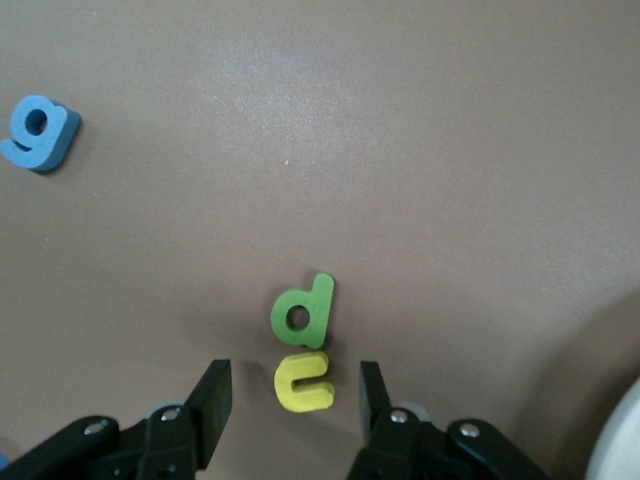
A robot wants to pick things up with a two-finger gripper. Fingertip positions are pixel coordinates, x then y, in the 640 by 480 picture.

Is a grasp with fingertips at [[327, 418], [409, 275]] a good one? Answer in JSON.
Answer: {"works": false, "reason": "slips"}

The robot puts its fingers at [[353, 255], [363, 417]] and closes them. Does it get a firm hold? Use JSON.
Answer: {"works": false, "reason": "misses"}

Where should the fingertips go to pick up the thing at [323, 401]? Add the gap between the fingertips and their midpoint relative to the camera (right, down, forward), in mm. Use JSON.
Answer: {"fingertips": [[295, 259], [307, 419]], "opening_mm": 71, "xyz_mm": [-9, 43, 169]}

